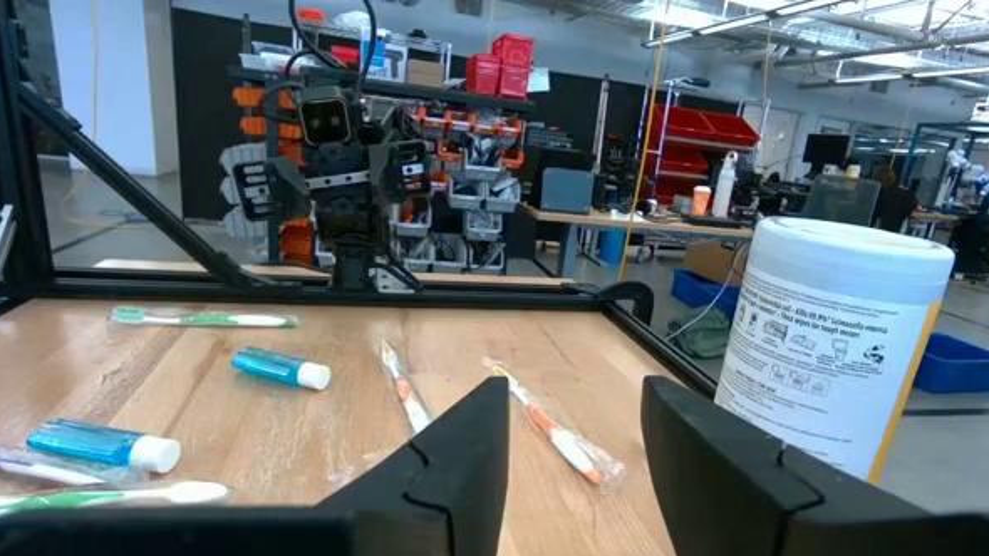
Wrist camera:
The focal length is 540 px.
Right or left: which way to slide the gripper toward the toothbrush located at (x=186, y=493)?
Left
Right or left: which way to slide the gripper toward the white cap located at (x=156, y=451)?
Left
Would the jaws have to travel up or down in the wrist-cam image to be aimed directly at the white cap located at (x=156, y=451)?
Down
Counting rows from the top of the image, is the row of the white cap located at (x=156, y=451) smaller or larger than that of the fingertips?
Larger
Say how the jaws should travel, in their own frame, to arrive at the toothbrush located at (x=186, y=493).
Left 22.3 cm / down 17.5 cm / forward 17.9 cm
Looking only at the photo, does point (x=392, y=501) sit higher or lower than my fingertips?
Lower
